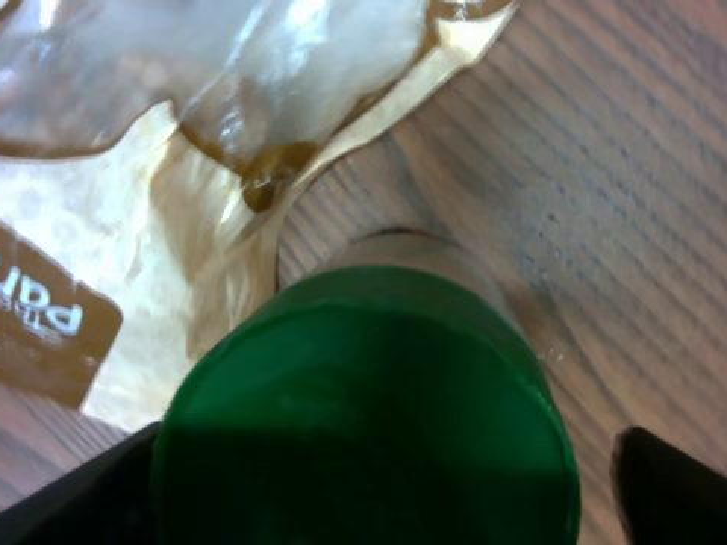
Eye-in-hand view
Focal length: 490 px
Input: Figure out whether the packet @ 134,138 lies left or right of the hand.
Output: left
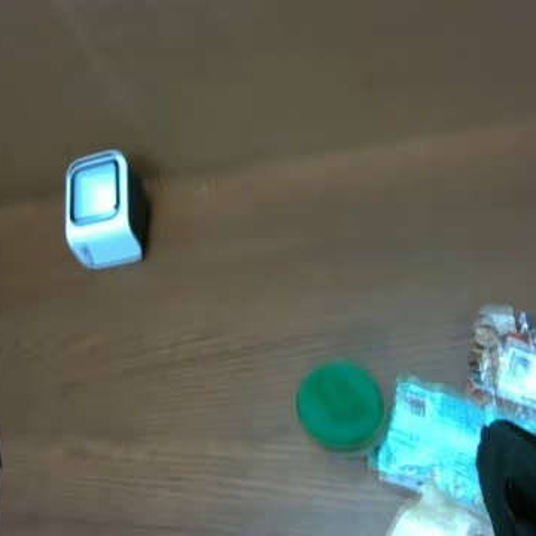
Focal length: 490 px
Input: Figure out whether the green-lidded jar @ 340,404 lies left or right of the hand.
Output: right
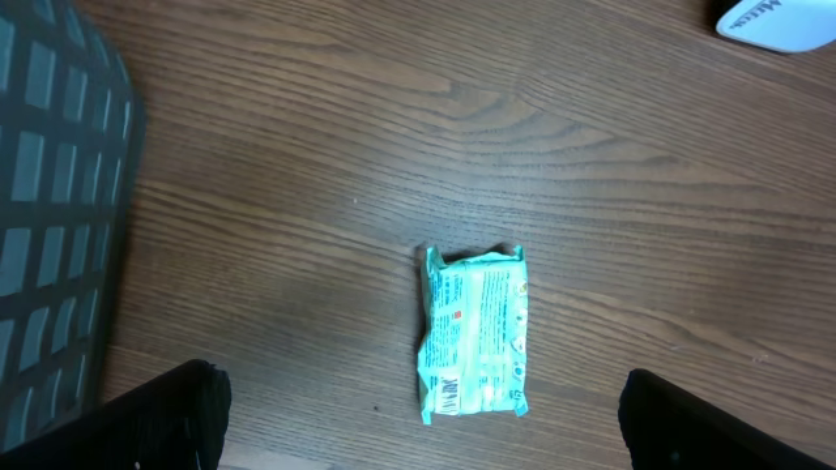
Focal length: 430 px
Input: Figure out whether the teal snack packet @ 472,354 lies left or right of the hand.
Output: right
